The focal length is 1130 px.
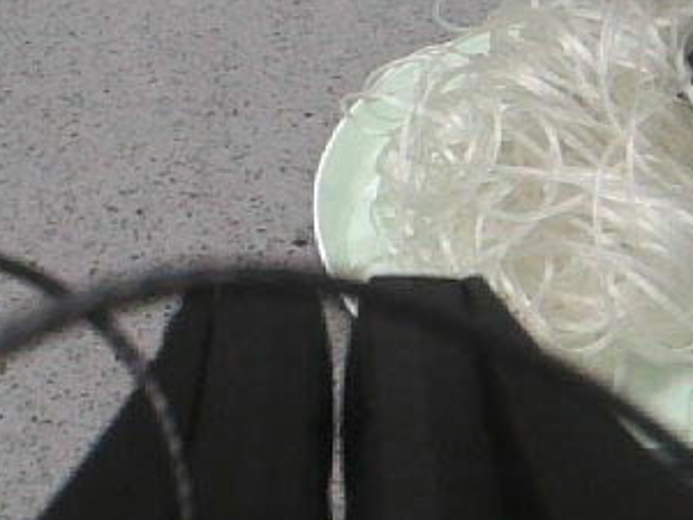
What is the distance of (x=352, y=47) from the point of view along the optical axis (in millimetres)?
438

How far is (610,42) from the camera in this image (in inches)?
11.61

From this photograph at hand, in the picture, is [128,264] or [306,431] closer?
[306,431]

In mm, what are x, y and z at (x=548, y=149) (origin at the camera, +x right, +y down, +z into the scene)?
(52, -28, 290)

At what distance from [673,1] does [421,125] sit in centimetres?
7.6

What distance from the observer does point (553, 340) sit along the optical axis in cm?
29.0

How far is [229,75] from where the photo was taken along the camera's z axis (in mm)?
432

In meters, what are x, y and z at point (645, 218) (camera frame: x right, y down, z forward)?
(0.072, -0.010, 0.275)

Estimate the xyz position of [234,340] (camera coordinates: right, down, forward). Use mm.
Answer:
(-10, 7, 99)

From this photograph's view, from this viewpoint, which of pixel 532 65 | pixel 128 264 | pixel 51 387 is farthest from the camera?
pixel 128 264

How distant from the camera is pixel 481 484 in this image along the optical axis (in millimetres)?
89

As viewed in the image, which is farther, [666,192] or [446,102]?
[446,102]

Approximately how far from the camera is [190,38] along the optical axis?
451 millimetres

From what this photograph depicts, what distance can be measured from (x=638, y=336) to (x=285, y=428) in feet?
0.690

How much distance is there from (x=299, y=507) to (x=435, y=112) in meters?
0.243

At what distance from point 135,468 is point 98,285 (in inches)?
11.05

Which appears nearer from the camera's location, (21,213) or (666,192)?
(666,192)

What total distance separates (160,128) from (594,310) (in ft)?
0.626

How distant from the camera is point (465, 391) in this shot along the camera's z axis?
99 millimetres

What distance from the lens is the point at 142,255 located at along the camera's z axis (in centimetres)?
36.6

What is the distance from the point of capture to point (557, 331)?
0.947 ft

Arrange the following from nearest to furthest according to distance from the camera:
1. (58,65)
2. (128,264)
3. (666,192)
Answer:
(666,192) < (128,264) < (58,65)
